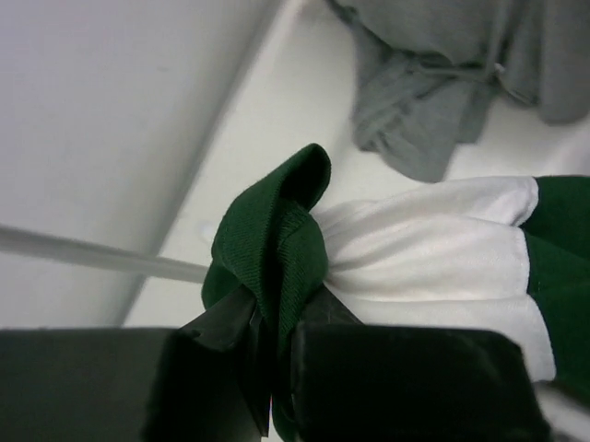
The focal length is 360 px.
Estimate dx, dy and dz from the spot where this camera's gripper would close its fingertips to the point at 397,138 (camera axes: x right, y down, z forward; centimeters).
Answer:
(15.4, -14.5, 38.0)

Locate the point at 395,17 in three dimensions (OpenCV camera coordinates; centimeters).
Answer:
(13.9, -29.5, 50.5)

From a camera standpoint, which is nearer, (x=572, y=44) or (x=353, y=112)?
(x=572, y=44)

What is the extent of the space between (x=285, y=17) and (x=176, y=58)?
0.734ft

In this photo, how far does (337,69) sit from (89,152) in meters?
0.447

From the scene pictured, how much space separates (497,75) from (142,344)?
0.578 metres

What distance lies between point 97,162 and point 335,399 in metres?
0.700

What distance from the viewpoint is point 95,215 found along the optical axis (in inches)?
25.94

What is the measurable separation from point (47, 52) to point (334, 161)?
448 mm

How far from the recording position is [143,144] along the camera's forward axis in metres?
0.677

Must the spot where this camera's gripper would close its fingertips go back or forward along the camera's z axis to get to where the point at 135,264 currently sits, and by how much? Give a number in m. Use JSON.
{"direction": "forward", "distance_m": 0.202}

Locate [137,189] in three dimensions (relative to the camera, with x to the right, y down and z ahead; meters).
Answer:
(-0.314, -0.072, 0.705)

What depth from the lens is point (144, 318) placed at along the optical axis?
0.712m

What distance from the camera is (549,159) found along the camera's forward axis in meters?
0.458

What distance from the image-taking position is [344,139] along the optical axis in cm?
58.7

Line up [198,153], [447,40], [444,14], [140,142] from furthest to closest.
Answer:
[198,153] → [140,142] → [447,40] → [444,14]

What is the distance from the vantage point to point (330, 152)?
0.594 metres

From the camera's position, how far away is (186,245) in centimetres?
69.7

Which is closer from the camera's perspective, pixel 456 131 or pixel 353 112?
pixel 456 131

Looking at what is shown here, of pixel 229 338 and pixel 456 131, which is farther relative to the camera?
pixel 456 131

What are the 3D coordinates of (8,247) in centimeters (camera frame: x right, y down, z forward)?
(-21.0, 1.5, 25.9)

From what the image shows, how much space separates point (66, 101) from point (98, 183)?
5.76 inches

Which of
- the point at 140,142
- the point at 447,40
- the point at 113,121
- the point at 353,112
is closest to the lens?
the point at 447,40

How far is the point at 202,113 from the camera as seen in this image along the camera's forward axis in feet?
2.474

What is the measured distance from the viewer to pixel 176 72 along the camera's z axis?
2.204 feet

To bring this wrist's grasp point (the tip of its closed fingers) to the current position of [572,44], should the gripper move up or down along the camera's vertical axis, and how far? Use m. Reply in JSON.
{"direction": "up", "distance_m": 0.204}

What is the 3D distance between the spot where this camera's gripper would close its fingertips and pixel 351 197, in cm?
42.8
